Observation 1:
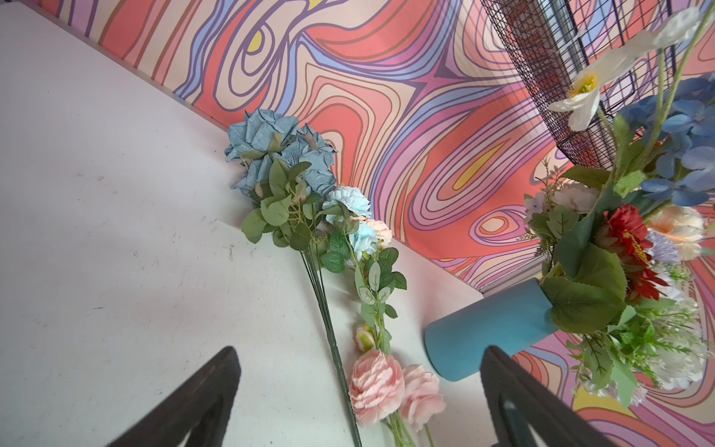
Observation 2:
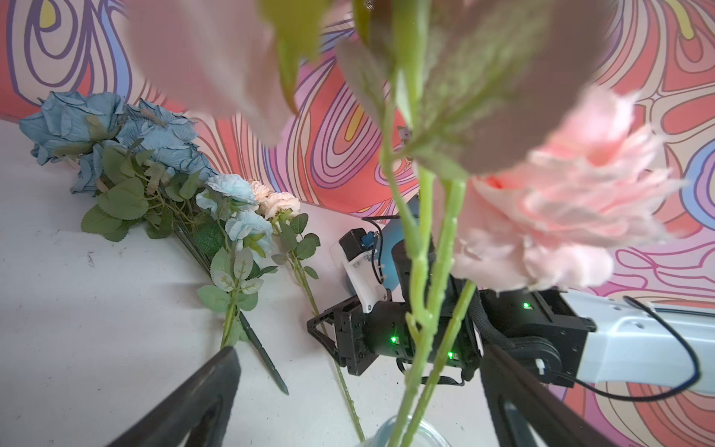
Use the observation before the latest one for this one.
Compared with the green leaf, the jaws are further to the left in the image.
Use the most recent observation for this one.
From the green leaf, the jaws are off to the right as seen in the photo.
